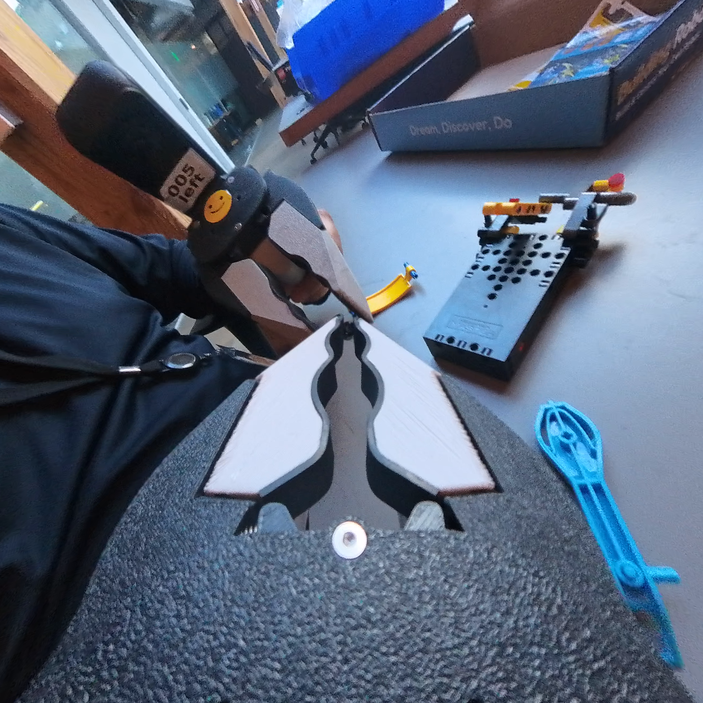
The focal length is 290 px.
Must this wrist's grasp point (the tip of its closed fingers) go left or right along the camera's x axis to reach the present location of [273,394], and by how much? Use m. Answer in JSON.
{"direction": "left", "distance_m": 0.023}

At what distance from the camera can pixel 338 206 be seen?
46.5cm

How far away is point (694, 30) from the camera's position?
241 millimetres

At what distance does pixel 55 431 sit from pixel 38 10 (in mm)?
4934

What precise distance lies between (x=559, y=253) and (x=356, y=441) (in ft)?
0.604

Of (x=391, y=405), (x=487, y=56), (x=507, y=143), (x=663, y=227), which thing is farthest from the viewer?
(x=487, y=56)

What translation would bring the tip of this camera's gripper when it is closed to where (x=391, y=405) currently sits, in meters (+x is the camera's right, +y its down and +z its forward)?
(0.012, 0.030, -0.067)

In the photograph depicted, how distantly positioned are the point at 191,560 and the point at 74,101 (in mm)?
201

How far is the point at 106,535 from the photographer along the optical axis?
0.201 metres

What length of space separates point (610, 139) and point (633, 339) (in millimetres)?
209

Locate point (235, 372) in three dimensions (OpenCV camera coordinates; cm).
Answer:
(-12.1, 2.2, 30.7)

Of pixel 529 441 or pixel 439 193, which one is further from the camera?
pixel 439 193

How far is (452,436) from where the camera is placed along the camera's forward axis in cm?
7.6

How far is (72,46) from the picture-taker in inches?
117.11

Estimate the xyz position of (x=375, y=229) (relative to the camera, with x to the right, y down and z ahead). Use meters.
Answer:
(0.030, -0.152, 0.369)

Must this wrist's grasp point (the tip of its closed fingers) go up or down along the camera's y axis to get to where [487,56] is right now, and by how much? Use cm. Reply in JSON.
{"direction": "up", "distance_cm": 45.5}

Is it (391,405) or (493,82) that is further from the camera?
(493,82)

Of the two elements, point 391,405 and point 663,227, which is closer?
point 391,405

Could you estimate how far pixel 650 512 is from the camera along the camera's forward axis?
0.125 metres

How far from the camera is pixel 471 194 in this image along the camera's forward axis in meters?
0.313

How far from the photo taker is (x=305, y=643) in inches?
1.59

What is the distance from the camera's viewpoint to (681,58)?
0.250 m

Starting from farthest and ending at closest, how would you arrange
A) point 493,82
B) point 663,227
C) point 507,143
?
point 493,82 > point 507,143 > point 663,227

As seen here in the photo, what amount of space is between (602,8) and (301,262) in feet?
1.639

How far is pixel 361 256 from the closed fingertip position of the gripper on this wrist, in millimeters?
220

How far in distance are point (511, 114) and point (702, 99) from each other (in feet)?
0.448

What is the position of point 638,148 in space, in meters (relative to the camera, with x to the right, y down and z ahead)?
(0.231, -0.163, 0.237)
